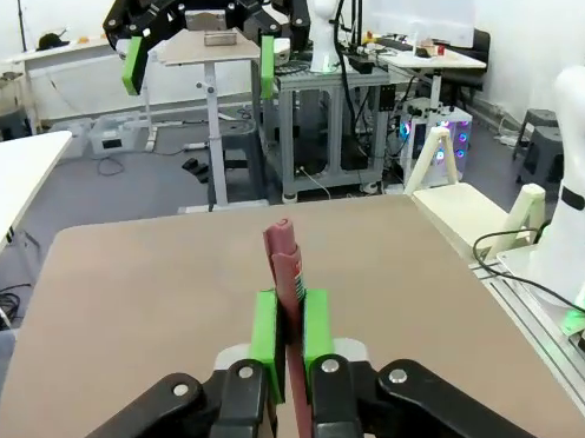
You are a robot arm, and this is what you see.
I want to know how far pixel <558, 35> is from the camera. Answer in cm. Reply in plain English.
The range from the camera to pixel <558, 35> is 255.7 cm.
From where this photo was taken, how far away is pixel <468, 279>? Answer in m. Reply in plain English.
The distance from the camera to pixel <468, 279> is 0.543 m.
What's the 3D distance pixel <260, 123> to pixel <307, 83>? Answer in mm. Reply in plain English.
The real-world distance between pixel <260, 123> and pixel <307, 83> is approximately 802 mm.
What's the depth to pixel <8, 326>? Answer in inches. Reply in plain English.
The distance from the camera to pixel <8, 326> is 58.3 in.
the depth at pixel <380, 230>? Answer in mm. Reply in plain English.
Looking through the camera, pixel <380, 230> is about 646 mm away.
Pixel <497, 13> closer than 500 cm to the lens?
Yes
